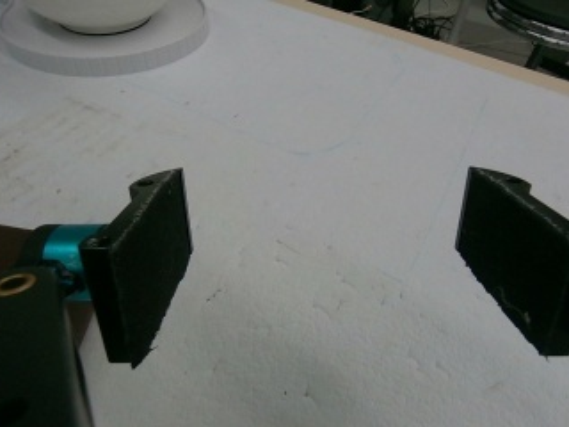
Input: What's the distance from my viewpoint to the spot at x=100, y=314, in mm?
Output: 74 millimeters
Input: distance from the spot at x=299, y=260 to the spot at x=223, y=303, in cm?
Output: 4.2 centimeters
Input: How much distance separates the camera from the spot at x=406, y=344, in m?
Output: 0.161 meters
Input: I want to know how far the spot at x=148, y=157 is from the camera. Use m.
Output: 0.233 meters
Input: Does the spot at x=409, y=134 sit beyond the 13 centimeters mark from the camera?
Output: Yes
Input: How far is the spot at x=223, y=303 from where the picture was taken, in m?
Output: 0.171 meters
